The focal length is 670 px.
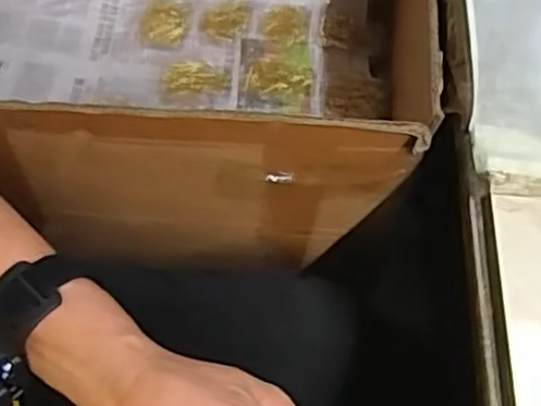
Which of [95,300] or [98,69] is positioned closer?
[95,300]

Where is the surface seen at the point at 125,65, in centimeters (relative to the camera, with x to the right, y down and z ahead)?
(-15.3, -14.5, 68.4)

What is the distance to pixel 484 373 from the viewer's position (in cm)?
37.3

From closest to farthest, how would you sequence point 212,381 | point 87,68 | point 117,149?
point 212,381 → point 117,149 → point 87,68

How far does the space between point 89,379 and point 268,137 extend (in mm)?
195

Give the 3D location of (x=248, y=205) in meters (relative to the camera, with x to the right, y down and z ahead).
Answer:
(-0.018, 0.001, 0.533)

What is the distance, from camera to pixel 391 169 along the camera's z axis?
48.6 centimetres

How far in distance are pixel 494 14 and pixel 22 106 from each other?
1.100ft

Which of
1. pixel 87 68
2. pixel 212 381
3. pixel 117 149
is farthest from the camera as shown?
pixel 87 68

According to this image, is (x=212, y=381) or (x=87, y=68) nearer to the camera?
(x=212, y=381)

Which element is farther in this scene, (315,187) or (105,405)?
(315,187)

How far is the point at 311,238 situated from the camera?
586 mm

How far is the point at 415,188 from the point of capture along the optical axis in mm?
848

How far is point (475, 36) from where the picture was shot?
0.469 metres

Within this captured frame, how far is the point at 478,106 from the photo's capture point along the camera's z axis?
17.37 inches

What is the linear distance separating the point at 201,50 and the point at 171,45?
3.3cm

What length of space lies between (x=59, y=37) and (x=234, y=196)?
314mm

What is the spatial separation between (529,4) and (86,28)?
0.452m

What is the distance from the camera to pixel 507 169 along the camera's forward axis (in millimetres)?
419

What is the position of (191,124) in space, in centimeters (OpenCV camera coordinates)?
(-5.4, -5.3, 44.2)

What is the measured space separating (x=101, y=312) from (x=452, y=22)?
323 mm

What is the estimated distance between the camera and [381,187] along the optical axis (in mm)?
508

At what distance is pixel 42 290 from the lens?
355mm
